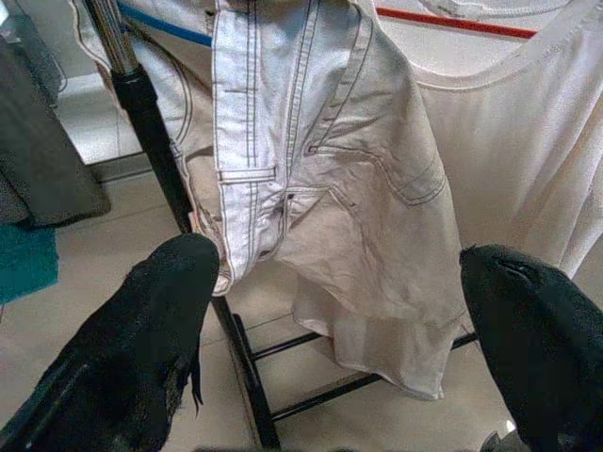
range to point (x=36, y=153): 94.0 cm
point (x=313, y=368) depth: 88.1 cm
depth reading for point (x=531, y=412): 7.2 cm
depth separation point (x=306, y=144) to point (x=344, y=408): 51.4 cm
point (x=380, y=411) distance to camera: 82.6 cm
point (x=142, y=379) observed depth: 6.6 cm
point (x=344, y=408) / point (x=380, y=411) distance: 7.7 cm
